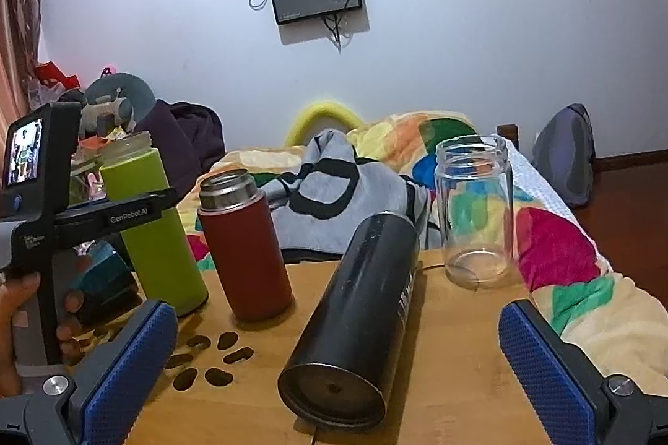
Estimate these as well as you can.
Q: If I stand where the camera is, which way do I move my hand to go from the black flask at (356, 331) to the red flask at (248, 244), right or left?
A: left
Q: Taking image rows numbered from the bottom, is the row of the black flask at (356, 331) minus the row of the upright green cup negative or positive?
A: negative
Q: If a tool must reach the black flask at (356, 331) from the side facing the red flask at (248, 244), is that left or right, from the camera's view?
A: left
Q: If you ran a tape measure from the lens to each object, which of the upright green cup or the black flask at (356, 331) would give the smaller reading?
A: the black flask
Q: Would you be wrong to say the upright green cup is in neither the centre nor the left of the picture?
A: yes
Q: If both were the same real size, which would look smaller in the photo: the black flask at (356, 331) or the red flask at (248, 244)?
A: the red flask
